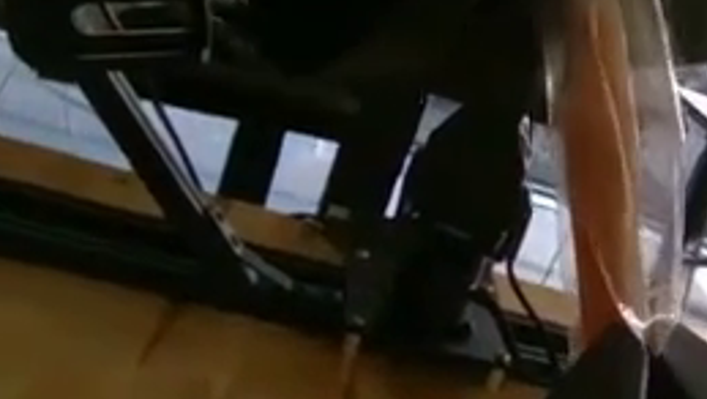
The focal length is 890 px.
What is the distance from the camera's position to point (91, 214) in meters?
0.665

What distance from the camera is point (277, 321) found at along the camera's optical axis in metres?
0.632

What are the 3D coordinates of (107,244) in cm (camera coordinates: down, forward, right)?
(3.0, 63.2, -15.5)

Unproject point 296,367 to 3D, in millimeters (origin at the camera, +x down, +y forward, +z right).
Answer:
(107, 588, -33)

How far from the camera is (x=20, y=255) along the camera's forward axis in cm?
61.8

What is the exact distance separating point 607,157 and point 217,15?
0.313 feet

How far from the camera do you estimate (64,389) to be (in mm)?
516

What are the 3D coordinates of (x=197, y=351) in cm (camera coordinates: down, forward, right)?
(9.3, 57.7, -9.1)

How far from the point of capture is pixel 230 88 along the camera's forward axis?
3.006 feet

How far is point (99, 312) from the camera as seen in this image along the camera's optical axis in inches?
23.17

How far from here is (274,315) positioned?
632mm

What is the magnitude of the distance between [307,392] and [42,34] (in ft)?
1.362

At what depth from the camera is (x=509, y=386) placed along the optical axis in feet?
2.074

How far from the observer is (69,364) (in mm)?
537
